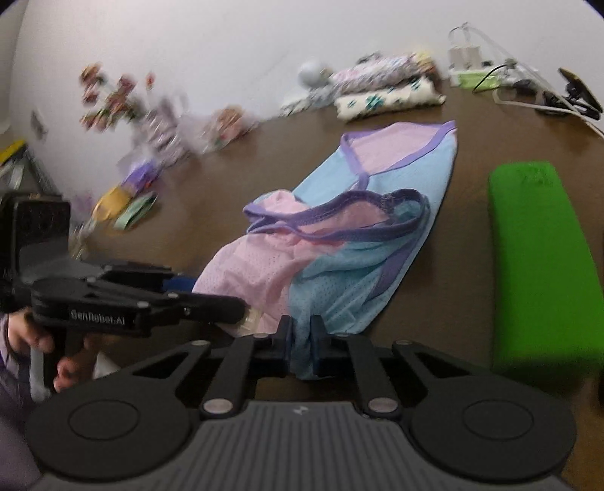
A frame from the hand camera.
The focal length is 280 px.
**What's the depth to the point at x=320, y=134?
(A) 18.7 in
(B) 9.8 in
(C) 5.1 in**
(A)

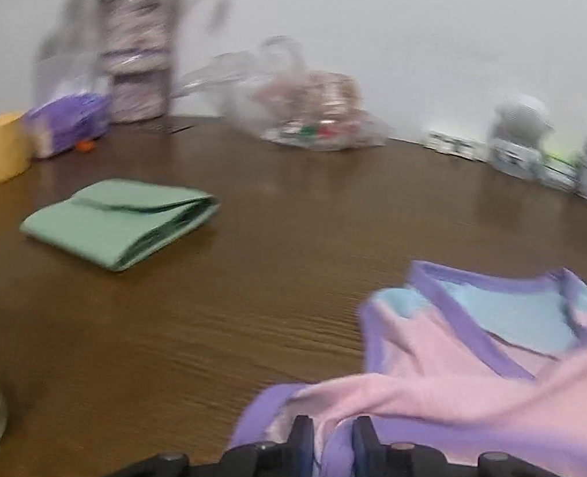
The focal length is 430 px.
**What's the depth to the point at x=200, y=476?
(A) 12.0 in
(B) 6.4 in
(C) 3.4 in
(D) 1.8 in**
(C)

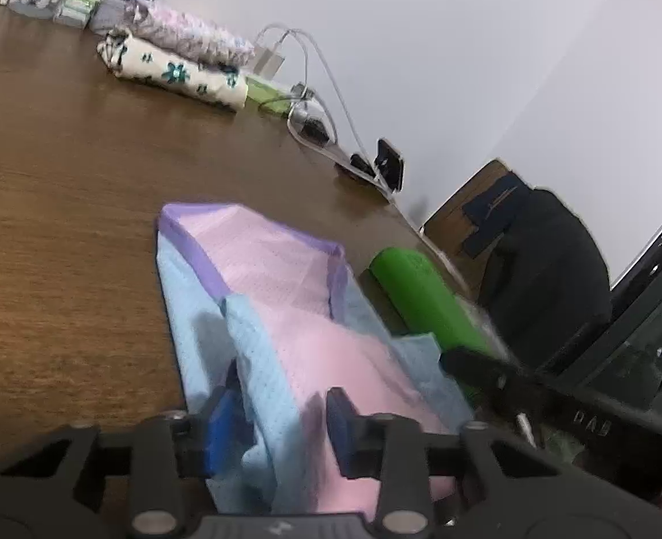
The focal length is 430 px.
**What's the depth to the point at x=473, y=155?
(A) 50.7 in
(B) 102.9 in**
(A)

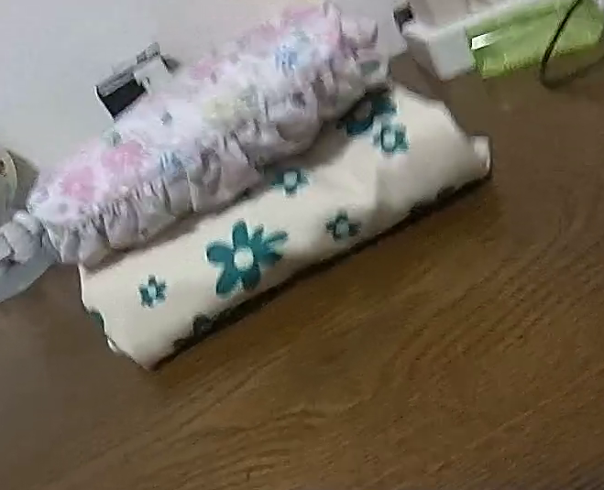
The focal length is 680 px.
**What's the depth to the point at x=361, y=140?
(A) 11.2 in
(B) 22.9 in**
(A)

